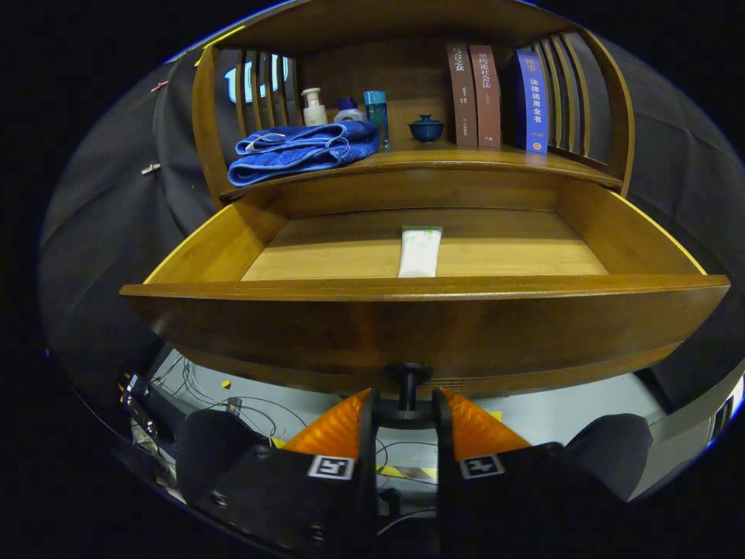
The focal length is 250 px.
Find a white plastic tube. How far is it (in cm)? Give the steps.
Location: (420, 251)
Endpoints: (400, 250), (438, 253)
Size in pixels = √((438 − 400)² + (253 − 250)²) = 38 px
True size ≈ 4.4 cm
Depth = focal length × true size ÷ size in pixels = 250 × 4.4 ÷ 38 = 28.9 cm
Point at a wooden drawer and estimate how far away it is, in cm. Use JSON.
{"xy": [418, 326], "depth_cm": 11.0}
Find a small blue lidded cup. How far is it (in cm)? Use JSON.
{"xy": [426, 128], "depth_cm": 37.5}
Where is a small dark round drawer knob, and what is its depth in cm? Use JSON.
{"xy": [407, 378], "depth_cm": 12.5}
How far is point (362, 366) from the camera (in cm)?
13.4
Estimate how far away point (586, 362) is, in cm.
12.7
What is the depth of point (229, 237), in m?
0.262
